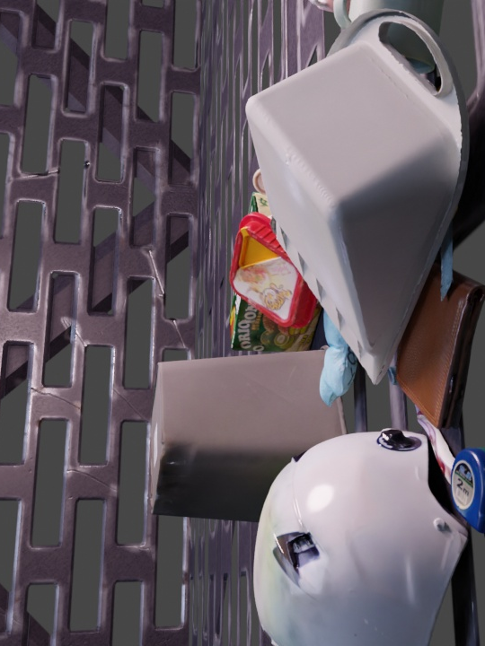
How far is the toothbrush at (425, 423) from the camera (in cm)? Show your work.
Edges: (392, 367), (452, 470)
Real size across the line of sight ≈ 10.4 cm
Apparent size = sqrt((452 - 392)^2 + (470 - 367)^2) = 119 px
Focal length ≈ 820 px
Distance = focal length * real size / apparent size = 820 * 10.4 / 119 = 71.7 cm
